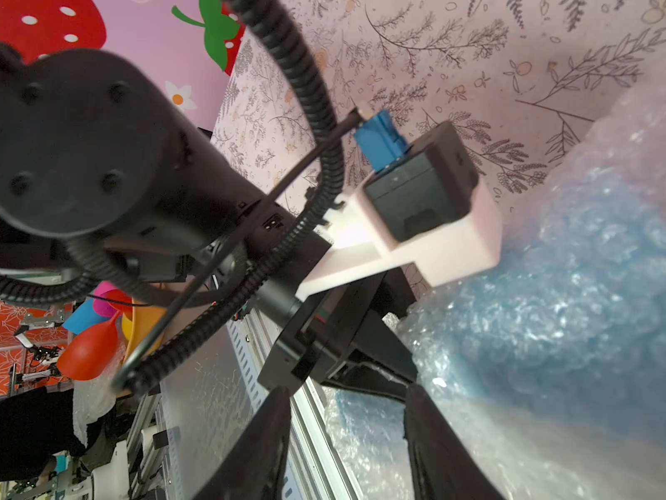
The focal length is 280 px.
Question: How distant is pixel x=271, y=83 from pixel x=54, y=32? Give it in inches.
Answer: 13.3 inches

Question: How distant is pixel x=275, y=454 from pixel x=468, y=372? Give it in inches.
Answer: 3.0 inches

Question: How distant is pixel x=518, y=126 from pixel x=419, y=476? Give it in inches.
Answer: 7.4 inches

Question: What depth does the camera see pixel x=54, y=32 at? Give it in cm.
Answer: 43.3 centimeters

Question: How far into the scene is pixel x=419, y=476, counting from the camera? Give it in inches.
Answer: 3.2 inches

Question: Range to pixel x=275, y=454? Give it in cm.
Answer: 8.1 centimeters

